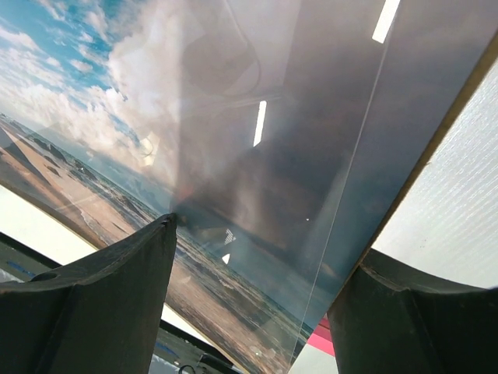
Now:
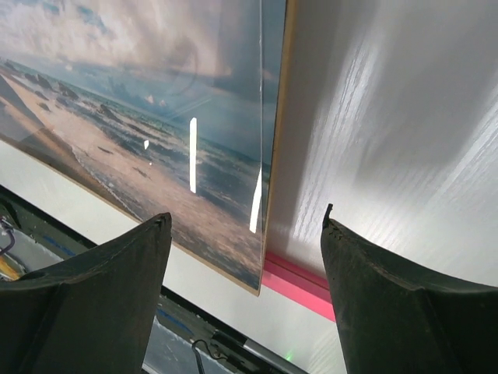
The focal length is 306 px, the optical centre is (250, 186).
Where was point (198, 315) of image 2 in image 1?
[186, 341]
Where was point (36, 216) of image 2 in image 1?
[2, 242]
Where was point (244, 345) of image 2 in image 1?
[233, 367]
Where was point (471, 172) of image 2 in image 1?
[469, 261]
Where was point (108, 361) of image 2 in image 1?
on the gripper
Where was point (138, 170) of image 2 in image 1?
hidden
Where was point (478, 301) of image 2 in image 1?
on the gripper
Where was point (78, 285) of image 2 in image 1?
on the gripper
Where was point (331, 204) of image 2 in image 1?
hidden
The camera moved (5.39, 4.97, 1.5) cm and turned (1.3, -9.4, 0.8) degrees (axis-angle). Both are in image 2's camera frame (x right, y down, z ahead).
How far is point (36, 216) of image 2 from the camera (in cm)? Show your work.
Match in image 1: (2, 242)
Lens distortion: small
Without the rotation = (2, 242) rotated by (-1.3, 9.4, -0.8) degrees = (76, 246)
Parallax in x = 76 − 36 = 40 px
Pixels from centre = 76 − 250 = -174 px
Depth = (focal length × move right − pixels from centre × move ahead) / parallax = (306 × 5.39 − (-174) × 1.5) / 40 = (1649.34 − (-261)) / 40 = 1910.34 / 40 = 47.8 cm
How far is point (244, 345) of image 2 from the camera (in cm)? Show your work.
Match in image 1: (233, 367)
Lens distortion: small
Without the rotation = (233, 367) rotated by (-1.3, 9.4, -0.8) degrees = (286, 377)
Parallax in x = 286 − 244 = 42 px
Pixels from centre = 286 − 250 = 36 px
Depth = (focal length × move right − pixels from centre × move ahead) / parallax = (306 × 5.39 − 36 × 1.5) / 42 = (1649.34 − 54) / 42 = 1595.34 / 42 = 38.0 cm
